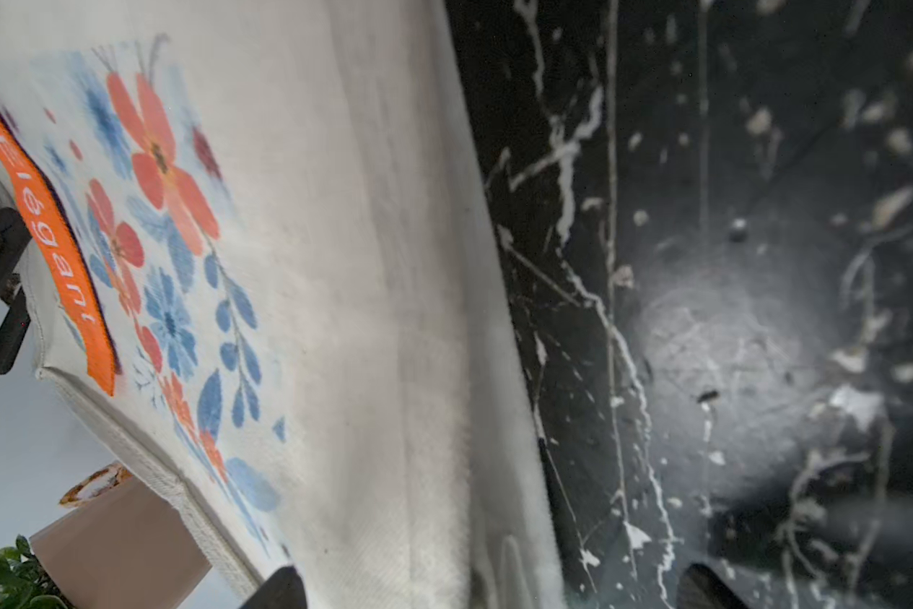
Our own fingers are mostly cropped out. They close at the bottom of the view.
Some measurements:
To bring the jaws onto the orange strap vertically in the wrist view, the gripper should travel 37mm up.
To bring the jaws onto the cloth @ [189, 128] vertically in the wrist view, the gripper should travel 74mm up.
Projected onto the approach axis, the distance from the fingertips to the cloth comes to 47mm.
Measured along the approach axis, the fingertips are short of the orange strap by 150mm.
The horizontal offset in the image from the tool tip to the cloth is 67mm left.
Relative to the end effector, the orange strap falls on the left.
